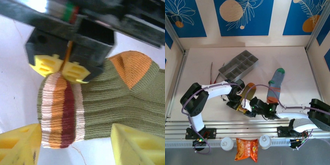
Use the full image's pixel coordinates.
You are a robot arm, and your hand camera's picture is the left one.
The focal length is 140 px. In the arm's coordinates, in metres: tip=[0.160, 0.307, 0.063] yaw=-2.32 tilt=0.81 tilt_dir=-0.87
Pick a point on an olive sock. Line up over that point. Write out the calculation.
Olive sock: pixel (120, 103)
Spot straight below the gripper: (74, 130)
Gap right in the image ≈ 0.053 m
Gap up in the image ≈ 0.027 m
Image right, in the arm's axes = (cos(yaw), sin(yaw)) = (cos(-2.32), sin(-2.32)) = (-0.681, -0.732)
Image up, in the arm's axes = (-sin(yaw), cos(yaw)) = (0.732, -0.681)
Move = gap right · image right + gap up · image up = 0.053 · (-0.681, -0.732) + 0.027 · (0.732, -0.681) = (-0.016, -0.057) m
Target = tip + move = (0.160, 0.307) + (-0.016, -0.057) = (0.144, 0.250) m
Length of the move = √((-0.016)² + (-0.057)²) = 0.059 m
Lined up already (within 0.02 m)? 0.059 ≥ 0.02, so no
